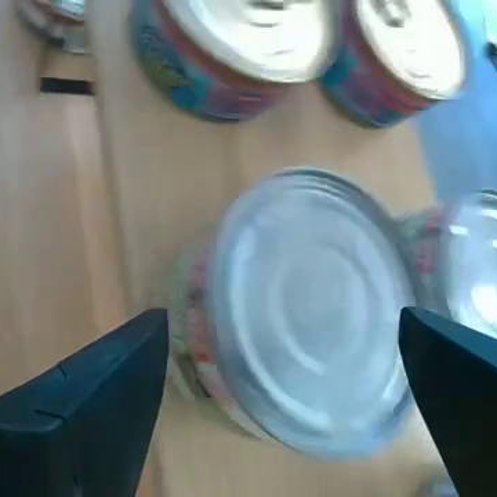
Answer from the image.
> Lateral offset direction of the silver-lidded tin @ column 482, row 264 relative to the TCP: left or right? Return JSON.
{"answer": "right"}
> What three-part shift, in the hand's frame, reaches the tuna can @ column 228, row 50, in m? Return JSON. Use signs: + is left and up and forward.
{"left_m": 0.018, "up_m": 0.067, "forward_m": 0.089}
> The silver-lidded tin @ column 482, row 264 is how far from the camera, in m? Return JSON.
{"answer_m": 0.183}
